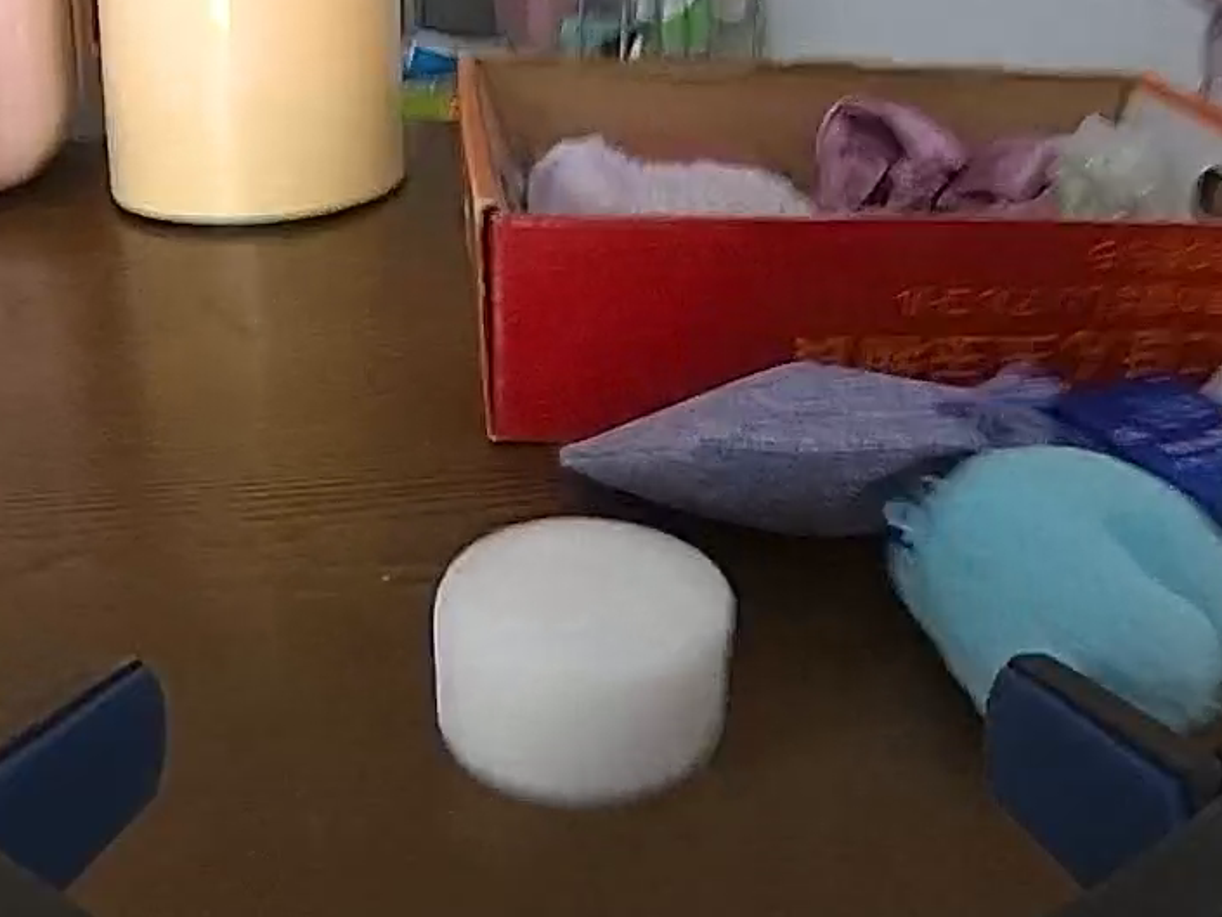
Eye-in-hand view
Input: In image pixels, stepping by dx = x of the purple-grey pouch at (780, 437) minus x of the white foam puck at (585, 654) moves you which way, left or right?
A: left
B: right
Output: B
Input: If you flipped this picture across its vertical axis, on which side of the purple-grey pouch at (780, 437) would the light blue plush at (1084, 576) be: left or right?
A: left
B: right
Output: A
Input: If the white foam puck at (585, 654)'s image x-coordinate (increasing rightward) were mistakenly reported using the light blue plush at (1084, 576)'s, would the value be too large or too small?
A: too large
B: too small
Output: A
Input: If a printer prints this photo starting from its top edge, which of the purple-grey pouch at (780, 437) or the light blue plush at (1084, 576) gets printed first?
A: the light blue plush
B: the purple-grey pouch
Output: B
